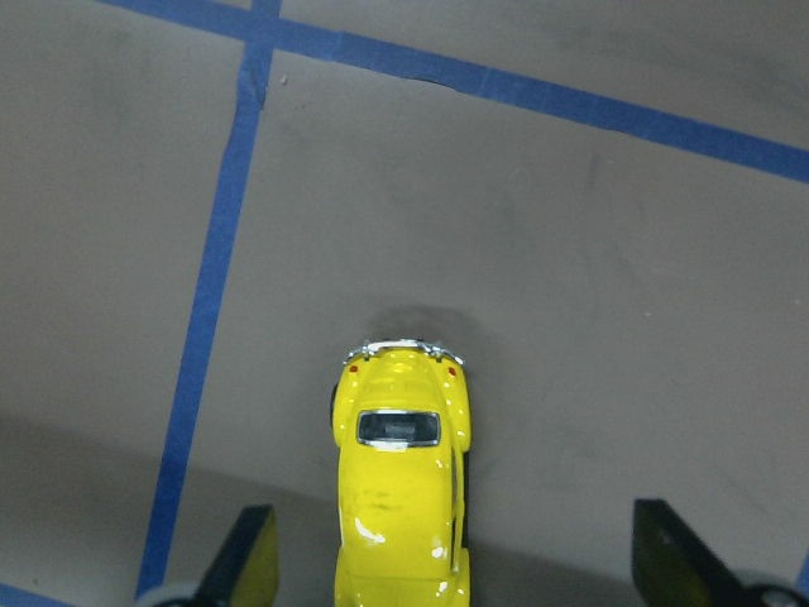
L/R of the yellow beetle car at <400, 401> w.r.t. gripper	Left.
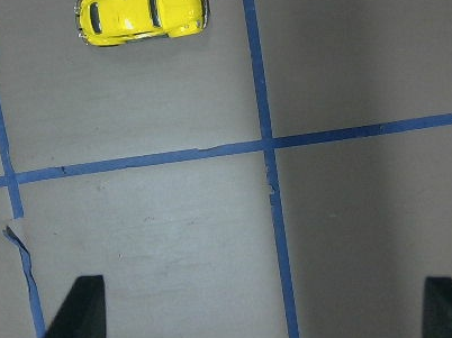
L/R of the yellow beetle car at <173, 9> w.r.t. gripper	Left.
